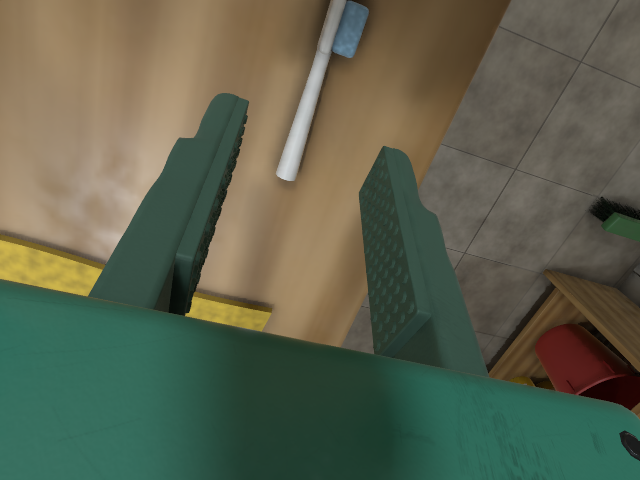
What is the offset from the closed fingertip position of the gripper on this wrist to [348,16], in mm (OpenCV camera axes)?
(15, -48, 8)

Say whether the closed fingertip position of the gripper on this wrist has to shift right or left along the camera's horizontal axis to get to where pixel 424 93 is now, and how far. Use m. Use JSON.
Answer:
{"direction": "right", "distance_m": 0.051}

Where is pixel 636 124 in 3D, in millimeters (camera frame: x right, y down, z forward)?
(898, -328, 1087)

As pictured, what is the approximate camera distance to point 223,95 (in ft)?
0.383

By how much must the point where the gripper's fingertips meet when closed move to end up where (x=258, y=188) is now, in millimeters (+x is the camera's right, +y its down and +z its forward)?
(-27, 12, 51)

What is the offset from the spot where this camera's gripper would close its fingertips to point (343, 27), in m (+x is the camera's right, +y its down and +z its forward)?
(0.013, -0.045, 0.009)

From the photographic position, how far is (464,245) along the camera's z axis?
1.257 m

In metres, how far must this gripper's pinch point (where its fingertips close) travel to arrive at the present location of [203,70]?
0.061

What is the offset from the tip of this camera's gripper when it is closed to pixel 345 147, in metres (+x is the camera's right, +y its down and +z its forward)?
(0.016, -0.006, 0.043)

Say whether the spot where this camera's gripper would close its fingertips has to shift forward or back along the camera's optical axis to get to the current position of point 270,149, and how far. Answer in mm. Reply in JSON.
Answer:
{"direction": "forward", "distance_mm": 41}

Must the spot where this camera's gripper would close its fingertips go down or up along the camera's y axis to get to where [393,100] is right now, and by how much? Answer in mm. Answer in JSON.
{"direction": "up", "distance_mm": 25}

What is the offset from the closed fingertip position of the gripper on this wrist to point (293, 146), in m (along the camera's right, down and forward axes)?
(-0.008, -0.004, 0.032)

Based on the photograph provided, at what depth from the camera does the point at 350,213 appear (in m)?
0.203

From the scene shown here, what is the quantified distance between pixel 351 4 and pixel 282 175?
75 mm

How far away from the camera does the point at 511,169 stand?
1131 millimetres

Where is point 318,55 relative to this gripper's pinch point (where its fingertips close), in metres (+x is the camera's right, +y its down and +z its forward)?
(0.003, -0.037, 0.016)

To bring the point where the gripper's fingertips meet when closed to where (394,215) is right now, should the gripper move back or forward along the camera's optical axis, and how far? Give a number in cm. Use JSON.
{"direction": "back", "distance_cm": 3.5}

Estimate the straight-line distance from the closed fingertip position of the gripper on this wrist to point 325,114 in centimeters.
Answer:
4.0
